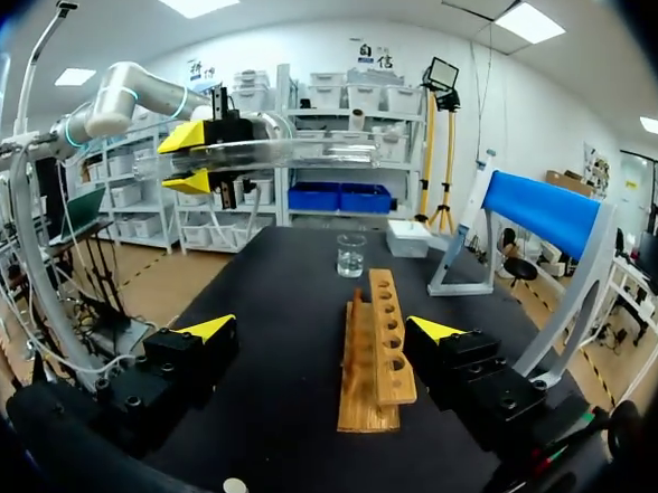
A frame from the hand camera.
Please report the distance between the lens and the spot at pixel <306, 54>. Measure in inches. 72.9
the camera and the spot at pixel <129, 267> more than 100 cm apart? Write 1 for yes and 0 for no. 1
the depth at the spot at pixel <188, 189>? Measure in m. 0.159
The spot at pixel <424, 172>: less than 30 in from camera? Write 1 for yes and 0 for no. 0
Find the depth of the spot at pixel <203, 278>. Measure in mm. 1855
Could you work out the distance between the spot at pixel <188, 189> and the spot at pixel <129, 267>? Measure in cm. 270.8
